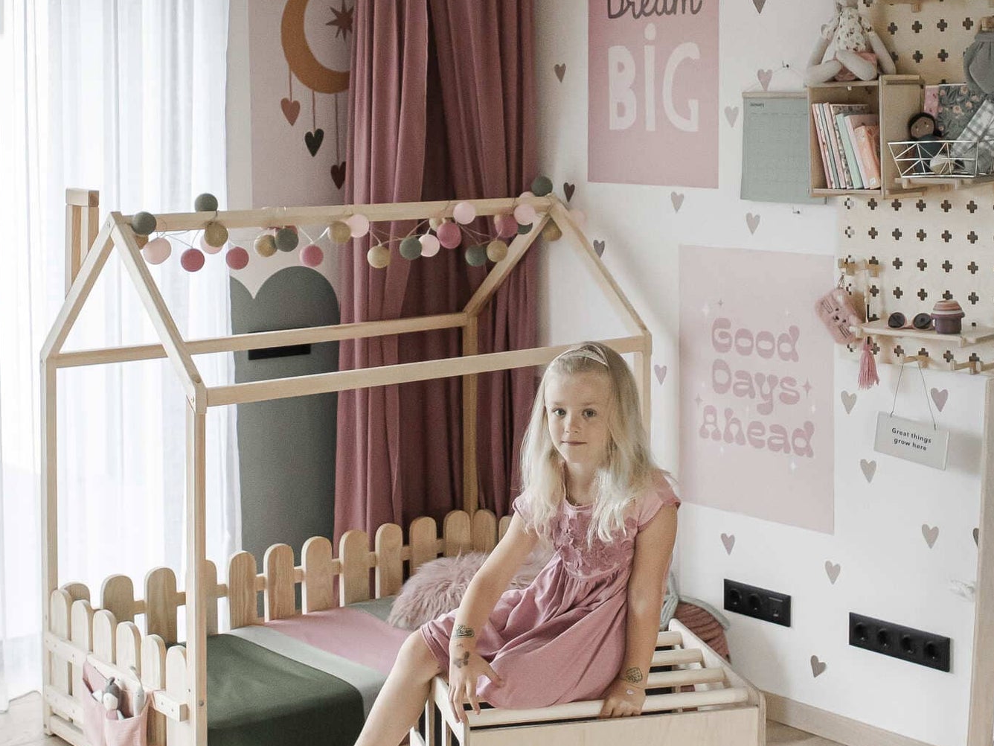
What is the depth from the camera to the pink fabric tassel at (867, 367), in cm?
352.5
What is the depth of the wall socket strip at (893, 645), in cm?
358.2
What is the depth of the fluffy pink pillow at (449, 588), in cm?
385.7
